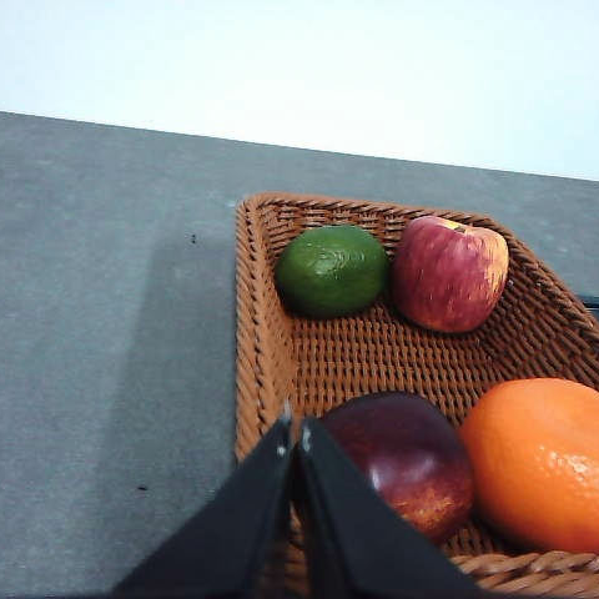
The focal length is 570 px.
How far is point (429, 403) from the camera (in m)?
0.227
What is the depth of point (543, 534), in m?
0.212
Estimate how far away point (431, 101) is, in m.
0.704
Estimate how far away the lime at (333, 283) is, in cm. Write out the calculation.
Physical size ≈ 5.6 cm
Endpoints: (325, 227), (338, 315)
Size in the image = √((338 - 325)² + (315 - 227)²) = 89 px
Depth = focal length × physical size / size in the image = 570 × 5.6 / 89 = 35.9 cm
